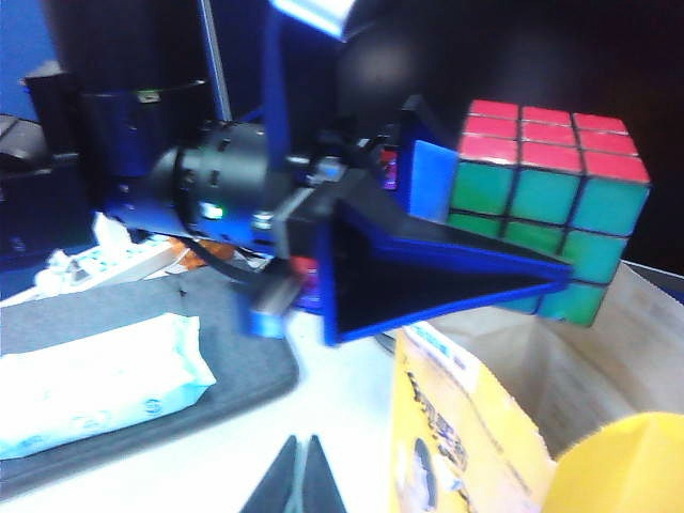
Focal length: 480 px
what depth is pixel (459, 22) at Answer: 41.6 centimeters
Estimate the real-world distance between pixel (462, 467) and pixel (484, 395). Answer: 5.0 centimeters
Of pixel (144, 309) and pixel (462, 467), which has the smaller depth? Answer: pixel (462, 467)
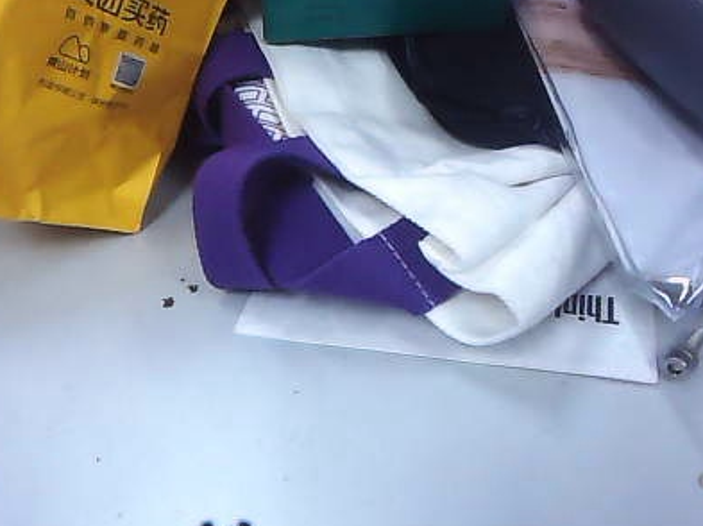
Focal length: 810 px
what depth is pixel (389, 126) at Answer: 34.1 centimeters
Estimate the real-world distance between pixel (355, 401) and pixel (433, 276). Answer: 5.0 centimeters
Of pixel (489, 42) and pixel (635, 503), which has the smaller depth? Answer: pixel (635, 503)
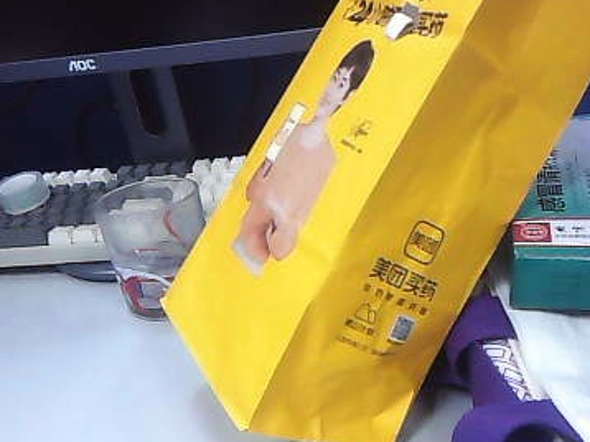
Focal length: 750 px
what depth is pixel (404, 319) at Answer: 37.4 centimeters
Estimate the real-world distance between pixel (182, 88) and pixel (496, 381). Answer: 49.5 centimeters
Of pixel (485, 427) and pixel (43, 299), which has the smaller depth? Answer: pixel (485, 427)
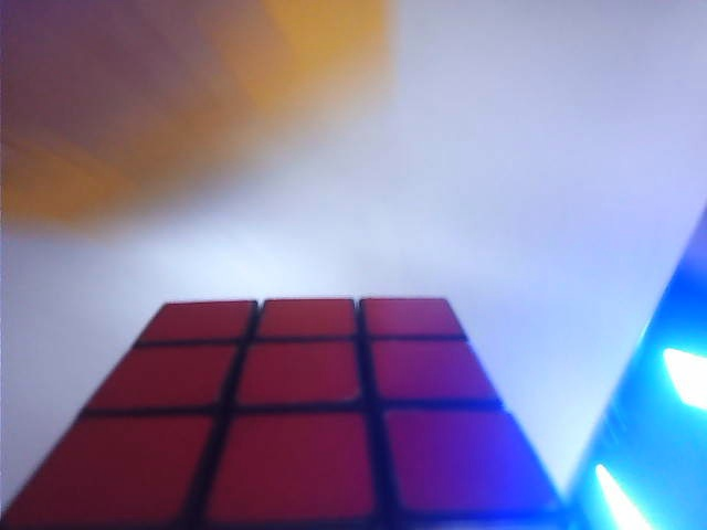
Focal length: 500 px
what depth is pixel (325, 276) at Answer: 22.5 centimeters
Estimate the real-world distance between pixel (316, 409) and pixel (646, 95). Answer: 21.0 centimeters
Of pixel (316, 409) and pixel (488, 299), which has the smaller depth? Answer: pixel (316, 409)
